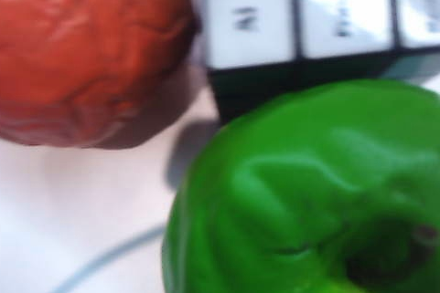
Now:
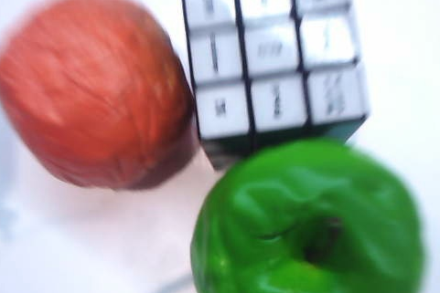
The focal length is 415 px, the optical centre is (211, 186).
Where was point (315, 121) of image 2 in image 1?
[406, 43]
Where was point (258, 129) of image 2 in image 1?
[307, 54]
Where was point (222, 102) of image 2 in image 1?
[250, 9]
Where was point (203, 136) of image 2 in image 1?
[214, 64]
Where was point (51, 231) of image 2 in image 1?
out of view
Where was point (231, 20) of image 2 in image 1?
out of view
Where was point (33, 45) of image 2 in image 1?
out of view
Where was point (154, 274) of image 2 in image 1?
[136, 262]
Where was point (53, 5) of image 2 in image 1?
out of view
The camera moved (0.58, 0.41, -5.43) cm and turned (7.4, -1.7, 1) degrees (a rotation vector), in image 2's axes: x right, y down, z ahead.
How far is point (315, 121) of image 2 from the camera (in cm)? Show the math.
Same point in image 1: (406, 43)
Lens distortion: small
With the camera's turn undone = (406, 43) rotated by (-7.4, 1.7, -1) degrees = (412, 96)
Shift in x = 412 - 315 = 97 px
Pixels from centre = 412 - 211 = 201 px
Depth = (focal length * move right - pixels from centre * move ahead) / shift = (415 * 0.58 - 201 * (-5.43)) / 97 = (240.7 - (-1091.43)) / 97 = 1332.13 / 97 = 13.7 cm
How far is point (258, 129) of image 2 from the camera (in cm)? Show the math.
Same point in image 1: (307, 54)
Lens distortion: small
With the camera's turn undone = (307, 54) rotated by (-7.4, 1.7, -1) degrees = (315, 109)
Shift in x = 315 - 258 = 57 px
Pixels from centre = 315 - 211 = 104 px
Depth = (focal length * move right - pixels from centre * move ahead) / shift = (415 * 0.58 - 104 * (-5.43)) / 57 = (240.7 - (-564.72)) / 57 = 805.42 / 57 = 14.1 cm
